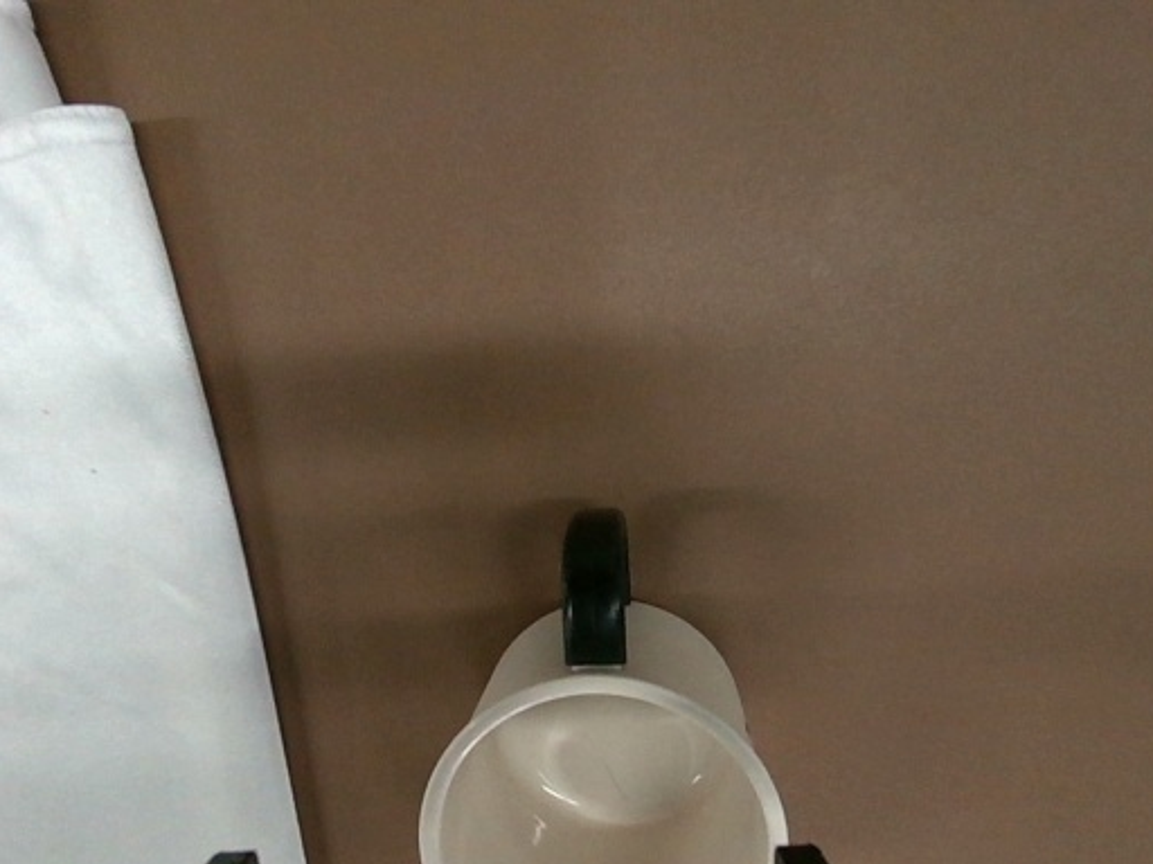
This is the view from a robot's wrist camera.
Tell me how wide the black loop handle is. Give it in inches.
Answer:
0.7 inches.
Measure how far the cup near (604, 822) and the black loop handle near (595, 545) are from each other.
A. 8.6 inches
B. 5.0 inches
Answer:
B. 5.0 inches
